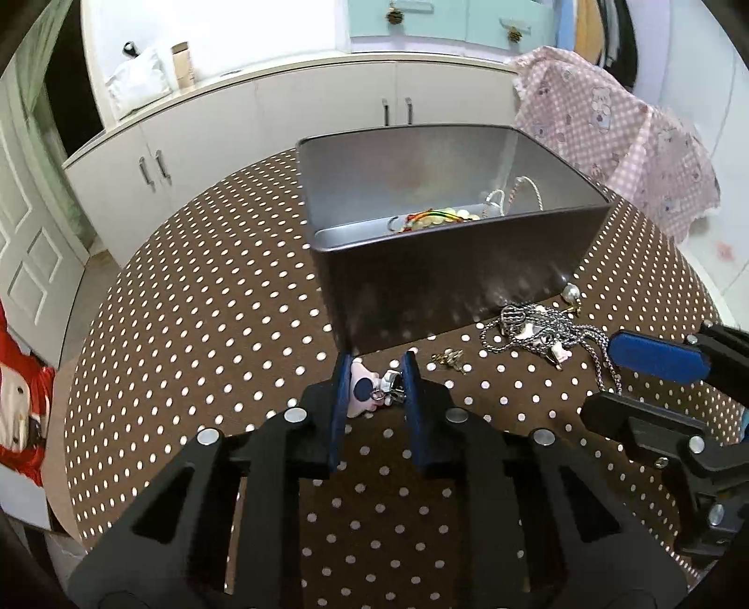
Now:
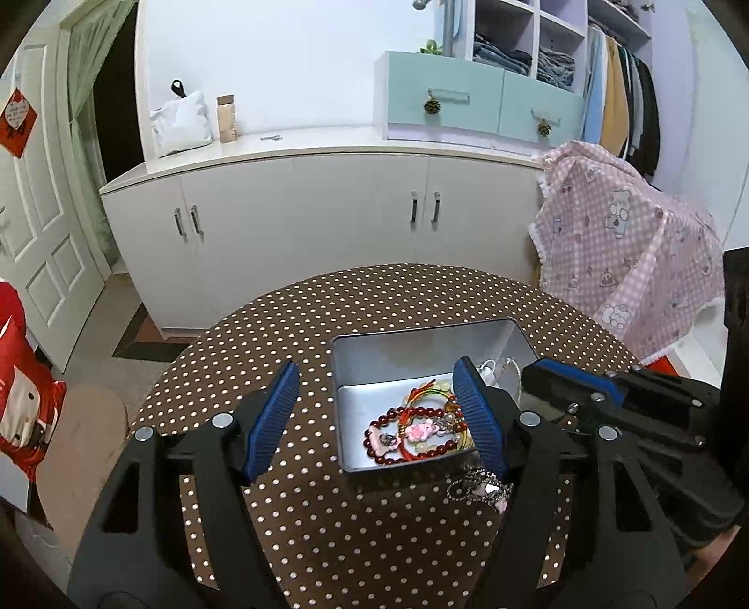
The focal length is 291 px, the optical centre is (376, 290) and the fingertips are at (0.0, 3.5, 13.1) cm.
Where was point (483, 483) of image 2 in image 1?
[528, 322]
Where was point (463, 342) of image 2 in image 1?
[460, 164]
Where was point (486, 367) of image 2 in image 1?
[491, 202]
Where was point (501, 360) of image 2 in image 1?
[509, 188]
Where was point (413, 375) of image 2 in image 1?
[406, 208]
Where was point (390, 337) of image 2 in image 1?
[366, 140]
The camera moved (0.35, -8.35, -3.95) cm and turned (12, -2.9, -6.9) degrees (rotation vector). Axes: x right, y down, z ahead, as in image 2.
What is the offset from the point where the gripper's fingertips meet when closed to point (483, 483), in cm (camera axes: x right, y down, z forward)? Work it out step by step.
Match in image 1: (528, 322)
Lens distortion: too large to triangulate
Depth ≈ 16.5 cm
Right of the camera ≈ 7.7 cm
Down from the camera ≈ 13.9 cm
Offset = (right, down, depth) - fingertips = (7.7, 13.9, 16.5) - (0.0, 3.5, 13.1) = (7.7, 10.4, 3.4) cm
Is that point where the fingertips would close? no
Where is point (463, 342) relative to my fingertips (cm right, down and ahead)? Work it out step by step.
Match in image 1: (460, 164)
Lens distortion: too large to triangulate
Depth ≈ 21.5 cm
Right of the camera ≈ 6.8 cm
Down from the camera ≈ 4.0 cm
Offset = (right, down, depth) - fingertips = (6.8, 4.0, 21.5) - (0.0, 3.5, 13.1) = (6.8, 0.5, 8.4) cm
Is that point where the fingertips would close? no
